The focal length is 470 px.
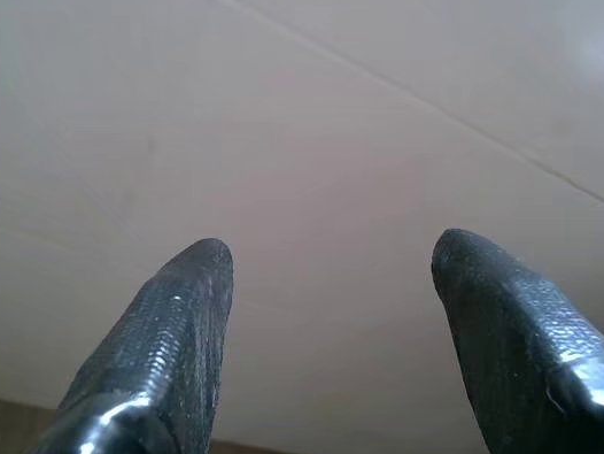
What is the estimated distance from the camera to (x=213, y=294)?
0.079 m

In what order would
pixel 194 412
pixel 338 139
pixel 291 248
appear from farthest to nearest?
pixel 291 248 → pixel 338 139 → pixel 194 412

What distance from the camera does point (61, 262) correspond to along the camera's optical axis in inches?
14.74

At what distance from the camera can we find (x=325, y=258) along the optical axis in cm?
37.6

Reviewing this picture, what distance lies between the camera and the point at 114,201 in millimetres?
320

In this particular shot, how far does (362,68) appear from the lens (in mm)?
241

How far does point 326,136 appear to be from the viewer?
27.9 cm

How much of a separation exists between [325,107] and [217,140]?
2.70 inches

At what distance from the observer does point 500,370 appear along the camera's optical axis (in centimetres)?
7.0

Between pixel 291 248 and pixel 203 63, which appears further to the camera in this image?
pixel 291 248

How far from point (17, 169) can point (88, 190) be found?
4.5cm

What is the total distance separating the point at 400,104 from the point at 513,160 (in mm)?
89

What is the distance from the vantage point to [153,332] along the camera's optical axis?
6.2 cm

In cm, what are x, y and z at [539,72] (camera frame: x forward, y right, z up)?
(23.8, 12.1, 7.9)

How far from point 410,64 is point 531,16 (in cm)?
5.7

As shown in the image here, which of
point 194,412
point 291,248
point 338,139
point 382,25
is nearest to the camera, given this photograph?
point 194,412

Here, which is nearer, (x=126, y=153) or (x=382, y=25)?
(x=382, y=25)

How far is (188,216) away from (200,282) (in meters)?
0.266

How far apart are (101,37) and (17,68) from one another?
0.053 meters

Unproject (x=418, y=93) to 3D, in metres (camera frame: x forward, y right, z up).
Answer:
(0.254, 0.063, 0.073)

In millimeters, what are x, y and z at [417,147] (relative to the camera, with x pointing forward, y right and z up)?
(285, 70, 49)

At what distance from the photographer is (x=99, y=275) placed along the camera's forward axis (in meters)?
0.387

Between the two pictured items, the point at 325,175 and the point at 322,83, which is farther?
the point at 325,175
